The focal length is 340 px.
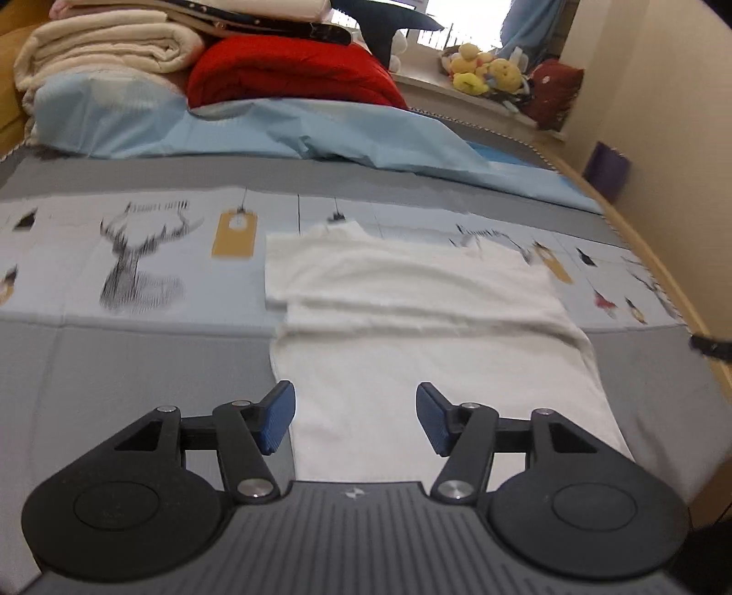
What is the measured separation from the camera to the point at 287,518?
5.1 centimetres

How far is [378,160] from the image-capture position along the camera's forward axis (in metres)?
0.751

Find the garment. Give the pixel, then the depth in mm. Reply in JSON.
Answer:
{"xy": [412, 330], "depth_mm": 423}

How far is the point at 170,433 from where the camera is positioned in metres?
0.076

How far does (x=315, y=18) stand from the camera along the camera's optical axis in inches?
25.23

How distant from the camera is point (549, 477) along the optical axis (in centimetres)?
5.8

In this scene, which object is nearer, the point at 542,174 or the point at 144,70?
the point at 144,70

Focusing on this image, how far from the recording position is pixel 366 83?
0.704 meters

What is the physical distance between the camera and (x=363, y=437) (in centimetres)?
31.7

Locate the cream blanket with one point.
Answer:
[101,46]

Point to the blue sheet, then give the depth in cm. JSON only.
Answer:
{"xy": [320, 133], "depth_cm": 70.9}

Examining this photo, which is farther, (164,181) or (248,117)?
(248,117)

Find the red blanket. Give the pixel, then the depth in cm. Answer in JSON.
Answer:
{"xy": [293, 73], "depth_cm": 65.5}

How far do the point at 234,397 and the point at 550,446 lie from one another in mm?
310

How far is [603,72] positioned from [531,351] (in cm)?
163.9

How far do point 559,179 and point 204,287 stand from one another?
4.240ft

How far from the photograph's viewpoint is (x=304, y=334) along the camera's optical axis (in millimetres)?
395

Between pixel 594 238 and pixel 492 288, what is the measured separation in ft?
2.035

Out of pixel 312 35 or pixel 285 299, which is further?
pixel 312 35

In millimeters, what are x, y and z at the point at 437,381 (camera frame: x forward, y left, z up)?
(381, -91, -87)

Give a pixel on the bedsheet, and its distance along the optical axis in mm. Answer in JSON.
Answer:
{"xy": [137, 348], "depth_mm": 326}

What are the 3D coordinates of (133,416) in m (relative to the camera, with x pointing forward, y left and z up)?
(0.275, 0.225, -0.110)
